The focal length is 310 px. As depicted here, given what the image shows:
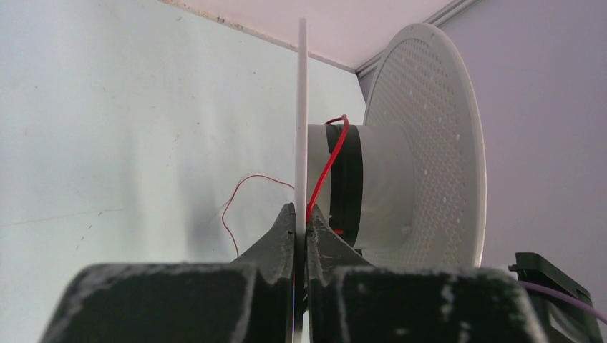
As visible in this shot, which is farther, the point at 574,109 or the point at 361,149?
the point at 574,109

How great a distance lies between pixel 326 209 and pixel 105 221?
35.9cm

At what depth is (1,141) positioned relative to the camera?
0.355 metres

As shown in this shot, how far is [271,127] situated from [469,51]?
582 millimetres

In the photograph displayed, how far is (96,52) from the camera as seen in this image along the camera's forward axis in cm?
46.5

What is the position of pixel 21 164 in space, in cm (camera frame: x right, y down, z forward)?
(-33.6, -0.8, 36.0)

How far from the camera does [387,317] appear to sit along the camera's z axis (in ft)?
0.100

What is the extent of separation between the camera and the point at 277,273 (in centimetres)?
7.0

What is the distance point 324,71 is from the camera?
35.41 inches

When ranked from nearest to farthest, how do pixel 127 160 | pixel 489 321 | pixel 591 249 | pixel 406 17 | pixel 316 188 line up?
pixel 489 321
pixel 316 188
pixel 127 160
pixel 591 249
pixel 406 17

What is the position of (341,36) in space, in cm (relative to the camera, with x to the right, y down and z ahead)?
(9.9, -37.5, 84.7)

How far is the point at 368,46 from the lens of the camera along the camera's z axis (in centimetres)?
92.9

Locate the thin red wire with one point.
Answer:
(330, 161)

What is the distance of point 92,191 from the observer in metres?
0.400

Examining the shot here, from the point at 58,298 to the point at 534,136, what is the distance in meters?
0.929

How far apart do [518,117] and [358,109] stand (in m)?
0.417

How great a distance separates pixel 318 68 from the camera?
2.892 ft

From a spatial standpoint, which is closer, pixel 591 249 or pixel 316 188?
pixel 316 188
